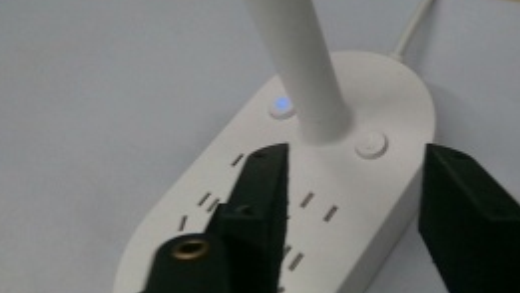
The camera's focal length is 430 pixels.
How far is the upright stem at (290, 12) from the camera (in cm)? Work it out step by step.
Actual size: about 2.0 cm
Endpoints: (259, 28), (312, 3)
Size in the image = sqrt((312 - 259)^2 + (28 - 3)^2) = 59 px
Depth = focal length * actual size / size in the image = 430 * 2.0 / 59 = 14.6 cm
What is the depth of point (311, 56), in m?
0.161
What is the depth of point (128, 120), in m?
0.295
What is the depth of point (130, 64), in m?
0.332
